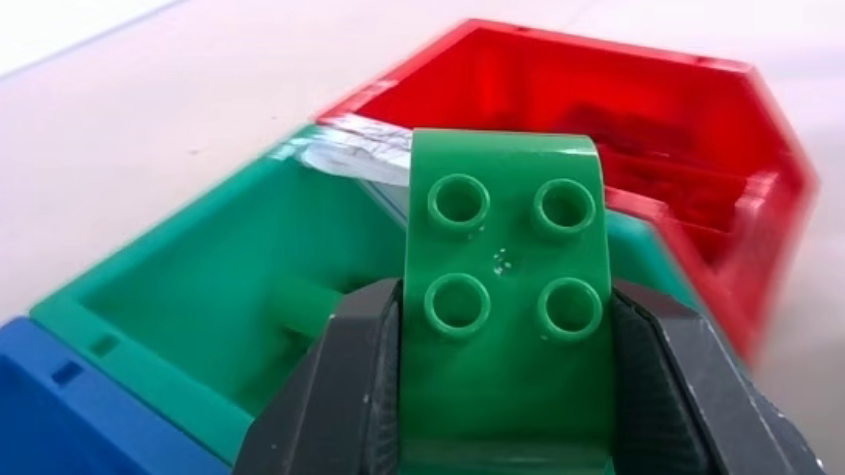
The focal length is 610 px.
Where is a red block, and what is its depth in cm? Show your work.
Position in the image: (701, 156)
Edges: (439, 40), (795, 239)
Span in the image = √((795 − 439)² + (239 − 40)²) = 408 px
Actual span ≈ 18.0 cm
Depth = focal length × actual span / span in the image = 610 × 18.0 / 408 = 26.9 cm
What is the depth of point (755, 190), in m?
0.236
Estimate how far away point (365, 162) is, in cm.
20.5
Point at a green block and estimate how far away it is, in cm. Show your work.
Position in the image: (506, 351)
Edges: (403, 307), (603, 307)
Span in the image = 603 − 403 = 200 px
Actual span ≈ 3.0 cm
Depth = focal length × actual span / span in the image = 610 × 3.0 / 200 = 9.2 cm
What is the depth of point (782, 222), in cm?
24.9
